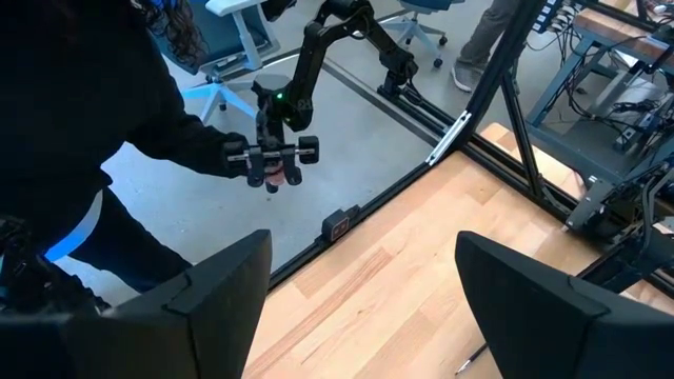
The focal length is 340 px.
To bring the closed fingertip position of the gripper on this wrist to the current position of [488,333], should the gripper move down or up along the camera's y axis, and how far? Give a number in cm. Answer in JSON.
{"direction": "down", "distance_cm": 2.0}

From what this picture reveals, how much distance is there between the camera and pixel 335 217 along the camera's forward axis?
2.114ft

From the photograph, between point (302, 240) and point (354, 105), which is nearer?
point (302, 240)

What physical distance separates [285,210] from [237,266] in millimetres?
1666

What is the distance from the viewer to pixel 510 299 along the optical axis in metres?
0.079

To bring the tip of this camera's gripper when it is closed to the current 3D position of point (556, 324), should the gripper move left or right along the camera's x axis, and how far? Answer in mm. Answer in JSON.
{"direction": "right", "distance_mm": 32}

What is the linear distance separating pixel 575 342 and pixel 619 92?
10.417 ft

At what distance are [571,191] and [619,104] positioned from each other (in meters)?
2.089

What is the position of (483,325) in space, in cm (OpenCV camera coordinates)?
(4.0, 3.7, 9.1)

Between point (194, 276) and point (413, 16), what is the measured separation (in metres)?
3.218

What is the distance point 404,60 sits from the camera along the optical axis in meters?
0.882

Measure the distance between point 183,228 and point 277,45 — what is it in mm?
1056

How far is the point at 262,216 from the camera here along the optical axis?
5.537 ft

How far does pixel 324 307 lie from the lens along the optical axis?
1.940 feet

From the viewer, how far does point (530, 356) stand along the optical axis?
0.240 ft

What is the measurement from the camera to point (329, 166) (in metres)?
1.948

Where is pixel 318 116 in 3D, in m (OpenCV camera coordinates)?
(-0.109, -0.462, 2.213)

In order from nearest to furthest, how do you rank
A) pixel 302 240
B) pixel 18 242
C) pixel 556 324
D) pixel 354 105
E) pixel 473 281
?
pixel 556 324 < pixel 473 281 < pixel 18 242 < pixel 302 240 < pixel 354 105

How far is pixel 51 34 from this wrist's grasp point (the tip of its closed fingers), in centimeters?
50.4

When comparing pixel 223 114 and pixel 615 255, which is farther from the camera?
pixel 223 114

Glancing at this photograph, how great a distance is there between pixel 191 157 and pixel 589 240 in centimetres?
86.2

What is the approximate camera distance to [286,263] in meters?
0.633

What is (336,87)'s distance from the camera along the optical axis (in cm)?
243.9

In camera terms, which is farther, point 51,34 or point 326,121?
point 326,121

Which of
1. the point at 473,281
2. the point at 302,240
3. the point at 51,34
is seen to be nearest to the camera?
the point at 473,281

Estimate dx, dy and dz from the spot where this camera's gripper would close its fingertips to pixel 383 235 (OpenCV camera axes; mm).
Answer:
(88, 78, 587)

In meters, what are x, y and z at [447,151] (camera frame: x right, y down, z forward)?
(0.283, -0.093, 0.867)
